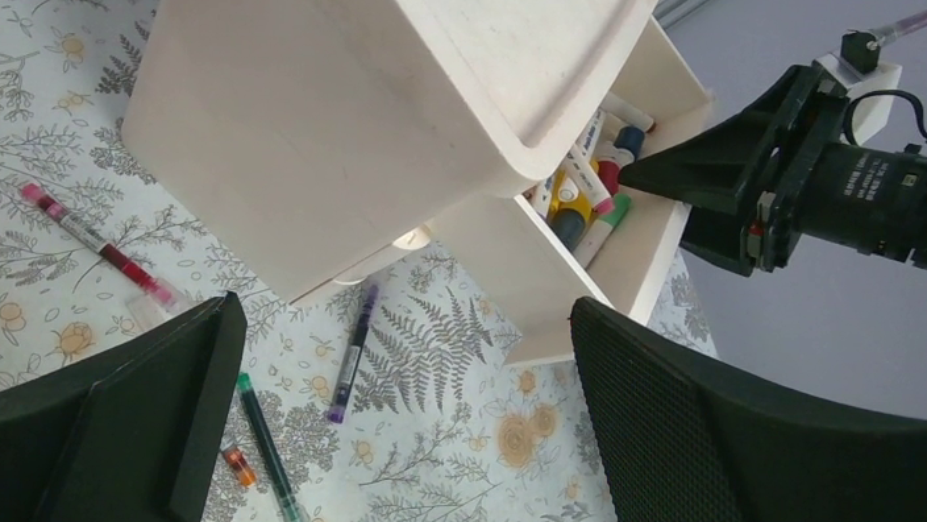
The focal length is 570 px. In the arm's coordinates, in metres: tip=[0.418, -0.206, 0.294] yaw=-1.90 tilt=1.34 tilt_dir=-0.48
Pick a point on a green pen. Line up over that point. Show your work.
Green pen: at (295, 516)
Where the gripper would land: (172, 409)
Offset right in the picture ≈ 0.090 m
Offset up in the picture ≈ -0.062 m
Picture right, in the arm's axes = (cos(yaw), sin(yaw)) = (cos(-1.90), sin(-1.90)) = (-0.323, -0.946)
Picture up, in the arm's axes = (-sin(yaw), cos(yaw)) = (0.946, -0.323)
Move = offset right × picture right + offset up × picture up = 0.090 × (-0.323, -0.946) + (-0.062) × (0.946, -0.323) = (-0.088, -0.065) m
Target = tip + move = (0.418, -0.206) + (-0.088, -0.065) = (0.330, -0.271) m
Length of the move = √((-0.088)² + (-0.065)²) = 0.109 m
Lined up before the move (within 0.02 m)? 0.109 ≥ 0.02, so no
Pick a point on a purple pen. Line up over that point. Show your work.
Purple pen: at (337, 410)
Where the gripper would land: (172, 409)
Offset right in the picture ≈ 0.115 m
Offset up in the picture ≈ 0.007 m
Picture right, in the arm's axes = (cos(yaw), sin(yaw)) = (cos(-1.90), sin(-1.90)) = (-0.323, -0.946)
Picture up, in the arm's axes = (-sin(yaw), cos(yaw)) = (0.946, -0.323)
Move = offset right × picture right + offset up × picture up = 0.115 × (-0.323, -0.946) + 0.007 × (0.946, -0.323) = (-0.031, -0.111) m
Target = tip + move = (0.418, -0.206) + (-0.031, -0.111) = (0.387, -0.317) m
Length of the move = √((-0.031)² + (-0.111)²) = 0.115 m
Lined up before the move (within 0.02 m)? 0.115 ≥ 0.02, so no
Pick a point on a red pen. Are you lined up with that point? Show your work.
Red pen: at (34, 195)
Where the gripper would land: (172, 409)
Offset right in the picture ≈ -0.105 m
Offset up in the picture ≈ 0.121 m
Picture right, in the arm's axes = (cos(yaw), sin(yaw)) = (cos(-1.90), sin(-1.90)) = (-0.323, -0.946)
Picture up, in the arm's axes = (-sin(yaw), cos(yaw)) = (0.946, -0.323)
Move = offset right × picture right + offset up × picture up = -0.105 × (-0.323, -0.946) + 0.121 × (0.946, -0.323) = (0.148, 0.060) m
Target = tip + move = (0.418, -0.206) + (0.148, 0.060) = (0.566, -0.146) m
Length of the move = √(0.148² + 0.060²) = 0.160 m
Lined up (within 0.02 m)? 0.160 ≥ 0.02, so no
